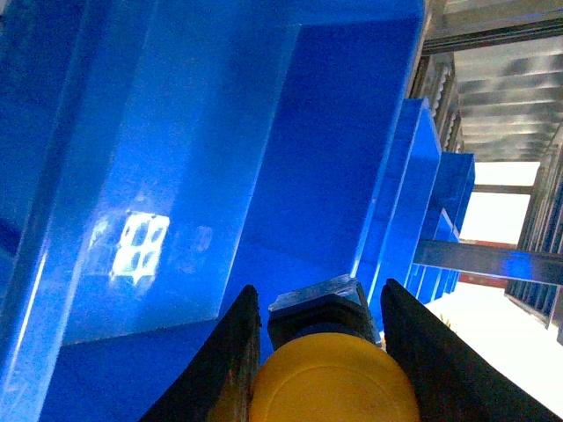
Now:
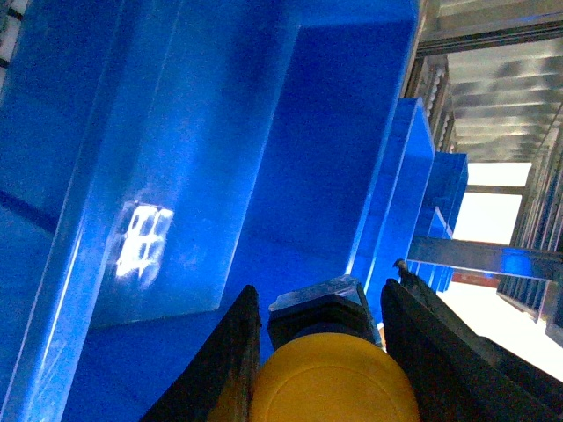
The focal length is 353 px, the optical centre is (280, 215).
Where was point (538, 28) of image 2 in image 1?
[548, 24]
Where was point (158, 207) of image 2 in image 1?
[152, 216]
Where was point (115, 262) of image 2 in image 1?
[107, 274]
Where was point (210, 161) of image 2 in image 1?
[207, 166]
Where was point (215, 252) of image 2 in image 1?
[214, 260]
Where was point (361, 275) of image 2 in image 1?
[366, 281]
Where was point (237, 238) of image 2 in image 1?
[236, 246]
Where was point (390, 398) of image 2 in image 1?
on the gripper
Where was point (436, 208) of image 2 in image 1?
[443, 210]
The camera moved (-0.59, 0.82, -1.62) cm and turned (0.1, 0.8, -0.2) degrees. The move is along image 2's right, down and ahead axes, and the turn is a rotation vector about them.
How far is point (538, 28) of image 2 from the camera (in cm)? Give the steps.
Same point in image 1: (548, 24)
Lens distortion: small
Without the rotation = (548, 24) rotated by (-0.1, -0.8, 0.2) degrees = (541, 28)
Disparity in x = 541 − 538 = 3 px, too small to triangulate
Estimated depth ≈ 78.6 cm
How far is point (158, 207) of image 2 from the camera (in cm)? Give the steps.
Same point in image 1: (152, 216)
Lens distortion: small
Without the rotation = (152, 216) rotated by (-0.1, -0.8, 0.2) degrees = (146, 216)
Disparity in x = 146 − 158 = -12 px
Pixels from centre = 146 − 280 = -134 px
Depth = (focal length × move right − pixels from centre × move ahead) / disparity = (353 × (-0.59) − (-134) × (-1.62)) / (-12) = (-208.27 − 217.08) / (-12) = -425.35 / (-12) = 35.4 cm
